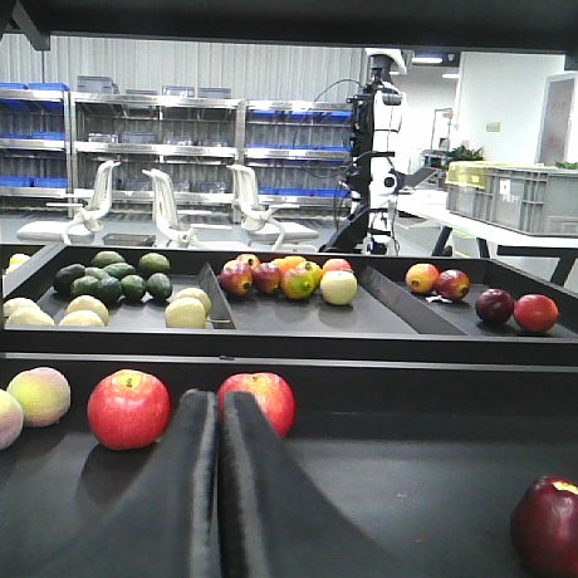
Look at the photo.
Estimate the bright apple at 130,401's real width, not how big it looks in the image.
I'd estimate 9.7 centimeters.
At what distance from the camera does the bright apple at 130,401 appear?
It's 71.5 centimeters away.
